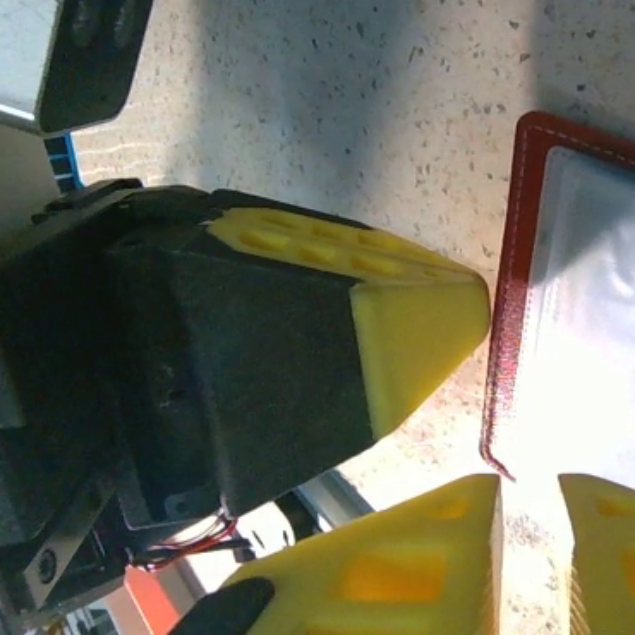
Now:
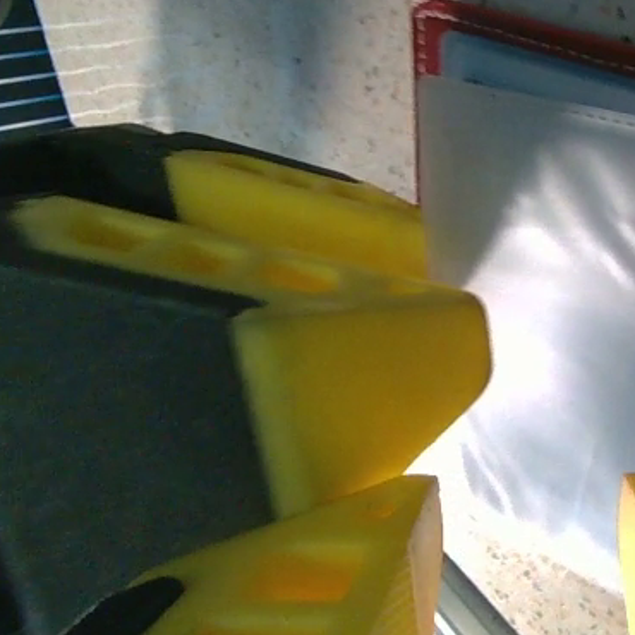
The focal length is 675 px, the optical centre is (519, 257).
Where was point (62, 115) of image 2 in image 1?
[68, 174]
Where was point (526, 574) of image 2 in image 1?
[547, 625]
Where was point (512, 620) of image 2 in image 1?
out of view
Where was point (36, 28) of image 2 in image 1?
hidden
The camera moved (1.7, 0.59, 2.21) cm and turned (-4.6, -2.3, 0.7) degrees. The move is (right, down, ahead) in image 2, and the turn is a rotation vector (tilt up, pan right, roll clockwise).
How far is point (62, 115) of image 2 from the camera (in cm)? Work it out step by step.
Match in image 1: (68, 174)
Lens distortion: small
Without the rotation = (68, 174) rotated by (4.6, 2.3, -0.7) degrees = (100, 126)
Shift in x = 100 - 62 = 38 px
Pixels from centre = 100 - 519 = -419 px
Depth = (focal length · move right - pixels from centre · move ahead) / shift = (675 · 1.7 - (-419) · 2.21) / 38 = (1147.5 - (-925.99)) / 38 = 2073.49 / 38 = 54.6 cm
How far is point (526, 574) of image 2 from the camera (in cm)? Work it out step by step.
Match in image 1: (547, 625)
Lens distortion: small
Without the rotation = (547, 625) rotated by (4.6, 2.3, -0.7) degrees = (577, 558)
Shift in x = 577 - 526 = 51 px
Pixels from centre = 577 - 519 = 58 px
Depth = (focal length · move right - pixels from centre · move ahead) / shift = (675 · 1.7 - 58 · 2.21) / 51 = (1147.5 - 128.18) / 51 = 1019.32 / 51 = 20.0 cm
